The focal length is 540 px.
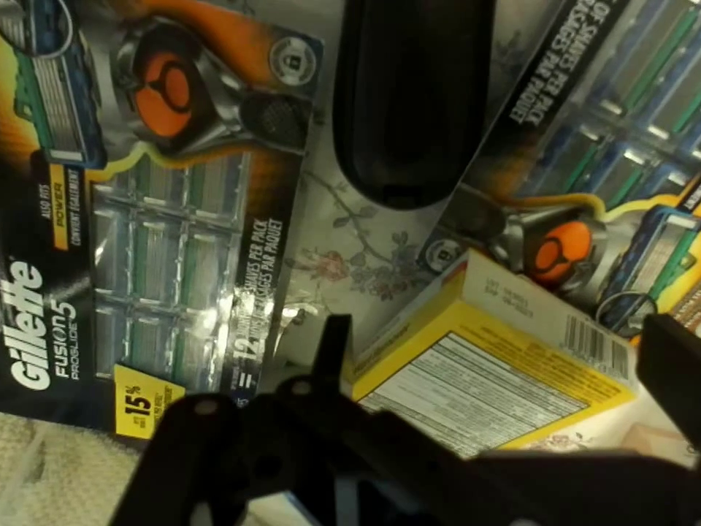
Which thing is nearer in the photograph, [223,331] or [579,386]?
[579,386]

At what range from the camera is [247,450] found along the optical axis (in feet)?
0.369

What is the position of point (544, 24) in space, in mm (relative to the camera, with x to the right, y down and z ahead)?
(64, -79, 174)

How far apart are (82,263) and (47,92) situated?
0.064 metres

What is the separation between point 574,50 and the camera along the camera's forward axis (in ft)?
0.515

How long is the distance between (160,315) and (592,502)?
184mm

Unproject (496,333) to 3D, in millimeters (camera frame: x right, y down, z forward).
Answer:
(50, 24, 177)

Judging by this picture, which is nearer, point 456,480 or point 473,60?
point 456,480

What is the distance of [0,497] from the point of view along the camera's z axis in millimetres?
252

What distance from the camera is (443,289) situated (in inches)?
7.34

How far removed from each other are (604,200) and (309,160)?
0.358 feet

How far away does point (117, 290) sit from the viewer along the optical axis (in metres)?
0.220

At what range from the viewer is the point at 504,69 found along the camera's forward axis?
7.15 inches

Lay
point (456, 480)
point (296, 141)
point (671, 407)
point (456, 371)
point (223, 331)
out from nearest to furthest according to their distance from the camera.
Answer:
point (456, 480) < point (671, 407) < point (296, 141) < point (456, 371) < point (223, 331)

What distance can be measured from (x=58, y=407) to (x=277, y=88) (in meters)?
0.182

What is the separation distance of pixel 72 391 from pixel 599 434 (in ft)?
0.829

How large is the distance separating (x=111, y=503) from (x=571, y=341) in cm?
22.0

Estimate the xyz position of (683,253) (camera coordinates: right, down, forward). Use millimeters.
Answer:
(123, -4, 187)

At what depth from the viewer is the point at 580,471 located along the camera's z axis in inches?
3.48

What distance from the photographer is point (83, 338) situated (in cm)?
23.3

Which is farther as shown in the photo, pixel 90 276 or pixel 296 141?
pixel 90 276

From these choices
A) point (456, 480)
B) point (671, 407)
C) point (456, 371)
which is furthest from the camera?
point (456, 371)

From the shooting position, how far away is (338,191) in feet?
0.700
